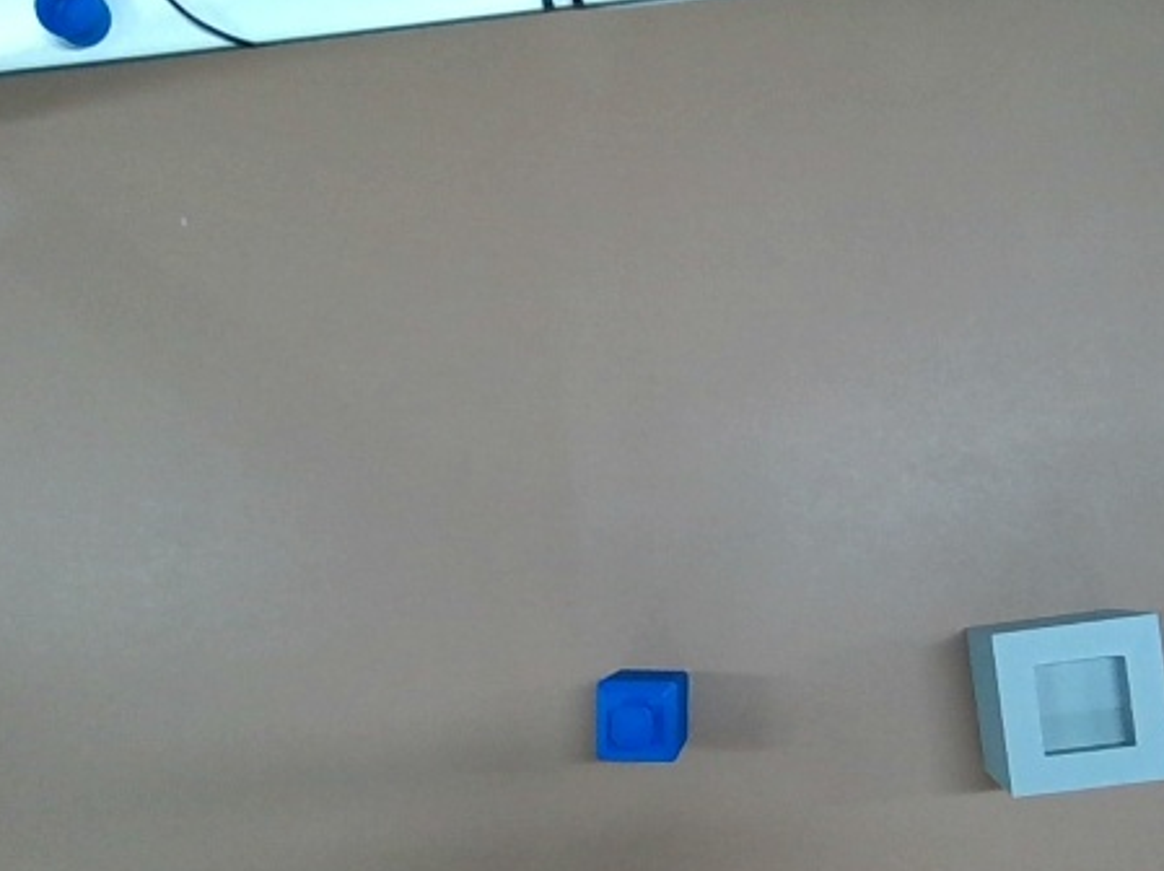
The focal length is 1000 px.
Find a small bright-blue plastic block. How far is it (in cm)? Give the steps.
Location: (636, 706)
Endpoints: (597, 715), (688, 715)
Size in the image = 688 − 597 = 91 px
True size ≈ 5.3 cm
Depth = focal length × true size / size in the image = 1000 × 5.3 / 91 = 58.2 cm
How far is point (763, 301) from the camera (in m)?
0.631
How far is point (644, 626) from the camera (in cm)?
63.6
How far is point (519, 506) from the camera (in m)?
0.640
